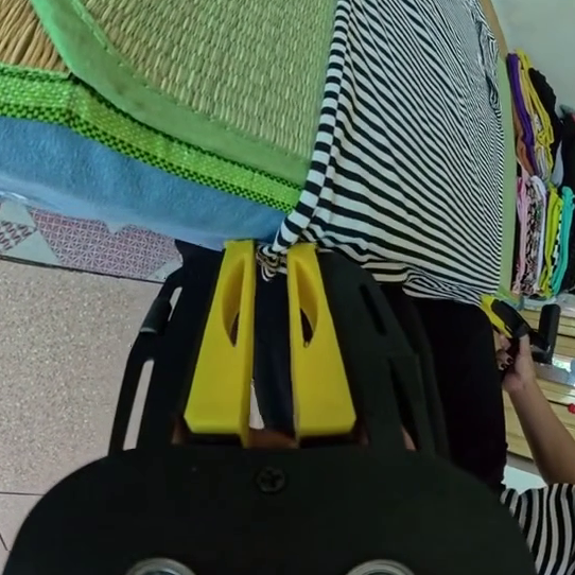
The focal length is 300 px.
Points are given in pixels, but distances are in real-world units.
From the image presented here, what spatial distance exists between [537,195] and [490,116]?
67.0cm

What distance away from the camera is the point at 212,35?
0.114 metres

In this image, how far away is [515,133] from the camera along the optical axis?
943 mm

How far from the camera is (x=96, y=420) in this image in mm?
769

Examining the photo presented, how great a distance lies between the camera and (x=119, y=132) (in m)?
0.099

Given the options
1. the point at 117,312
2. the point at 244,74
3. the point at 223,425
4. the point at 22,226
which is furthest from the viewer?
the point at 117,312

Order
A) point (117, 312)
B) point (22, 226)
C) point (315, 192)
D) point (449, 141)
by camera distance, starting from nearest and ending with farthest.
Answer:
point (315, 192) < point (449, 141) < point (22, 226) < point (117, 312)

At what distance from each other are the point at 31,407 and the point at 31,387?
0.068 meters

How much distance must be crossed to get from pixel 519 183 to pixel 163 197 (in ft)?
4.693

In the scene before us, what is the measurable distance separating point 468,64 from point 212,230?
0.661m

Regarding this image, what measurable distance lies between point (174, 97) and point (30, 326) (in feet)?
2.656

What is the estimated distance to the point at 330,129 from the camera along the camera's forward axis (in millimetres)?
169

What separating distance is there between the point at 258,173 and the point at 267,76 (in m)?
0.058

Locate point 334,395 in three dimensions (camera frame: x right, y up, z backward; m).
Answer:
(0.012, -0.027, -0.072)

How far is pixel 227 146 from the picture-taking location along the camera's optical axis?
0.445 feet

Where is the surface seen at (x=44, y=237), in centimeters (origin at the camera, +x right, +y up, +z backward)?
(-60.7, 11.0, -58.3)

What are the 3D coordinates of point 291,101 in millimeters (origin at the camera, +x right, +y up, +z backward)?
(3, 110, -155)

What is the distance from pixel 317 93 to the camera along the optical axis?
16.9 centimetres

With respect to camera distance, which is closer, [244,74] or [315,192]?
[244,74]

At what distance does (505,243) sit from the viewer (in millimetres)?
858

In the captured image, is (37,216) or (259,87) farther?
(37,216)

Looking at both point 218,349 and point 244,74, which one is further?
point 244,74

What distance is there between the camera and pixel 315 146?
169 millimetres
